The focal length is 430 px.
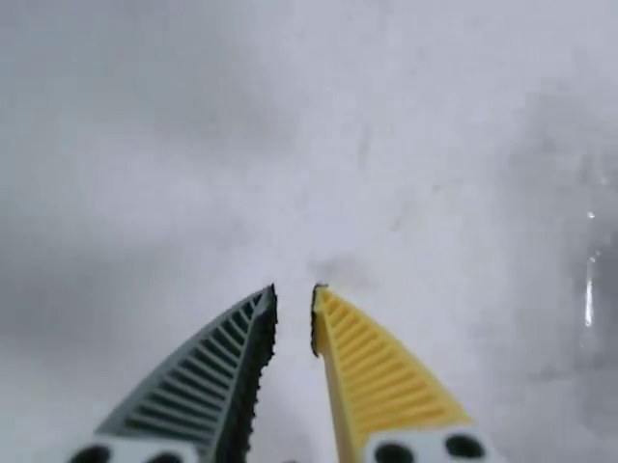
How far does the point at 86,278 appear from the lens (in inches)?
7.18

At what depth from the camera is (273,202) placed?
17.4 centimetres

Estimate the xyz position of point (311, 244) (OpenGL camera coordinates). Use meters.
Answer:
(0.000, -0.005, -0.180)

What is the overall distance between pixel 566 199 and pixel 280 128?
0.384ft

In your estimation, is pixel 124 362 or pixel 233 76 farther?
pixel 124 362

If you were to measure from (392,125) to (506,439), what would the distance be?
16.2 cm

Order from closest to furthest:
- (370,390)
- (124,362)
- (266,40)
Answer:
(370,390)
(266,40)
(124,362)

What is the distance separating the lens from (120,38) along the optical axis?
0.156 meters

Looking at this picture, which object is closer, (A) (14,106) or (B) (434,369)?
(A) (14,106)

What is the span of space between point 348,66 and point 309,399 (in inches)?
5.71

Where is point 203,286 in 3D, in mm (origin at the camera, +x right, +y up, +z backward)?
(-45, -23, -184)

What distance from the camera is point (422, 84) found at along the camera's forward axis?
162mm

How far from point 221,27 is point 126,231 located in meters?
0.087

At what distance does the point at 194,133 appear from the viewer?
0.166m

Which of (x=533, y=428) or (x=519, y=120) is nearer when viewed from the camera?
(x=519, y=120)

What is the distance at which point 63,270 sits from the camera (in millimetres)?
181

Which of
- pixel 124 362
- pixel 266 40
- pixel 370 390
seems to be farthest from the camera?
pixel 124 362

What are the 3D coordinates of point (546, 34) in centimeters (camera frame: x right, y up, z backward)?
(8.5, 7.2, -15.8)

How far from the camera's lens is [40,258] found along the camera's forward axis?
0.589 ft

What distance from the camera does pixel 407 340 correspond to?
19.4 cm

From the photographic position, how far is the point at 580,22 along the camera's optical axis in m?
0.157

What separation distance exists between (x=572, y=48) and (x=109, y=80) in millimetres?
170

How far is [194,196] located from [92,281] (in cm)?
5.8
